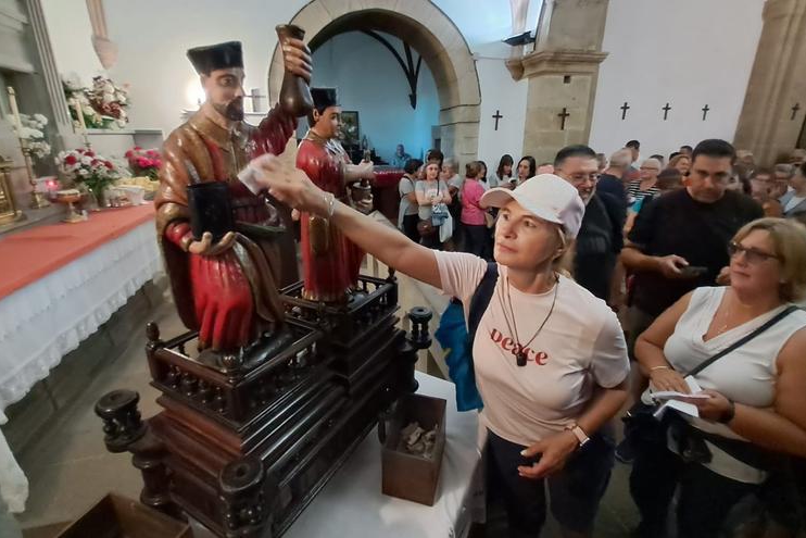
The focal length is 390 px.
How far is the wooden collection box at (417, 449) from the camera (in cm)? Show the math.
Edge pixels: (421, 394), (405, 500)
Physical size ≈ 37.7 cm
Size in pixels = √((421 − 405)² + (500 − 394)²) = 107 px
Depth = focal length × physical size ÷ size in pixels = 390 × 37.7 ÷ 107 = 137.4 cm
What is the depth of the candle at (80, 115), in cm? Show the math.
Edge pixels: (76, 98), (84, 132)
Physical size ≈ 39.7 cm
Size in pixels = √((84 − 76)² + (132 − 98)²) = 35 px
Depth = focal length × physical size ÷ size in pixels = 390 × 39.7 ÷ 35 = 442.4 cm
